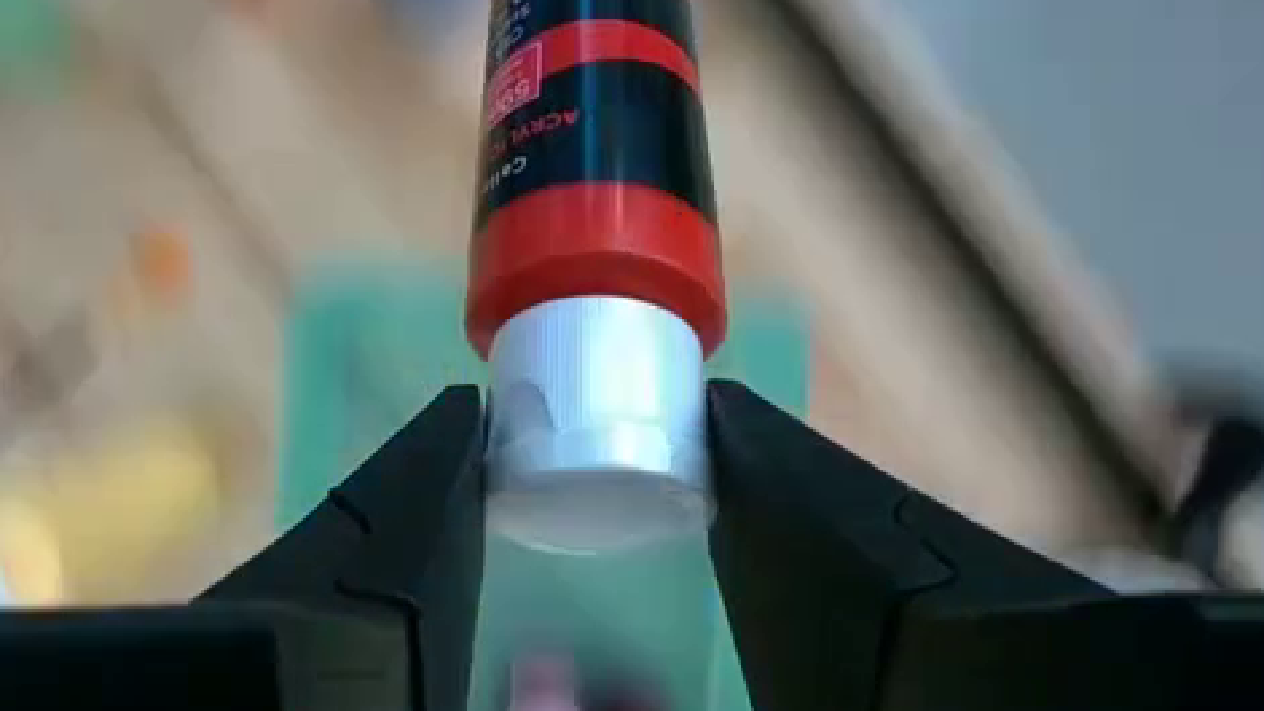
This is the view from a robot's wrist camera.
Question: the white cap at (599, 462) broader than 1 centimeter
Format: JSON
Answer: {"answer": true}

Question: Let me know the depth of the white cap at (599, 462). Measure in cm. Format: JSON
Answer: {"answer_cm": 8.8}

